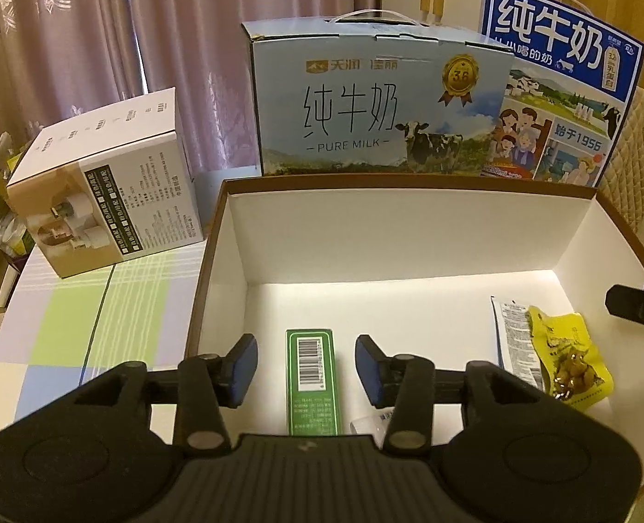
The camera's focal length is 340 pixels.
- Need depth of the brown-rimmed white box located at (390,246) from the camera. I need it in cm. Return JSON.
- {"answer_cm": 28.6}
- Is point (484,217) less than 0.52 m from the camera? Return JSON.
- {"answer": true}
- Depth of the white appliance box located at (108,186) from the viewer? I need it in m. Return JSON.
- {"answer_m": 0.261}
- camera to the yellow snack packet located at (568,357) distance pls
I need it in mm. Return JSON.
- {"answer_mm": 242}
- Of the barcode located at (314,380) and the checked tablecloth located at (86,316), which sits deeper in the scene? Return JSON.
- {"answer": "checked tablecloth"}
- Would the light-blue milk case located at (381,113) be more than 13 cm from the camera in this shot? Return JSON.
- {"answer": true}
